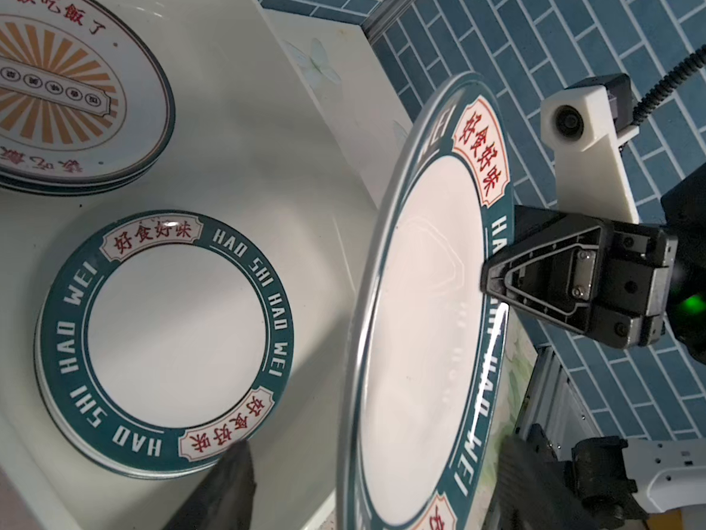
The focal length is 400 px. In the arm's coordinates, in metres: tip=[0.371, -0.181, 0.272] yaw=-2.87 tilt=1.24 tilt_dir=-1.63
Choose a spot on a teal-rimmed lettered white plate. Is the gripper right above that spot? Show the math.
Teal-rimmed lettered white plate: at (164, 335)
Where the gripper would land: (356, 459)
Error right in the picture ~ 0.014 m (as if seen from straight overhead; perspective puts the point's pixel left of the landing spot)
Error up in the picture ~ 0.105 m
Picture right, in the arm's axes = (cos(yaw), sin(yaw)) = (cos(-2.87), sin(-2.87)) = (-0.963, -0.268)
Picture up, in the arm's axes = (-sin(yaw), cos(yaw)) = (0.268, -0.963)
Move = error right * picture right + error up * picture up = 0.014 * (-0.963, -0.268) + 0.105 * (0.268, -0.963) = (0.015, -0.105) m
New position = tip + move = (0.371, -0.181) + (0.015, -0.105) = (0.386, -0.286) m
Length of the move = sqrt(0.015**2 + (-0.105)**2) = 0.106 m
Lined up (within 0.02 m)? 0.106 >= 0.02, so no
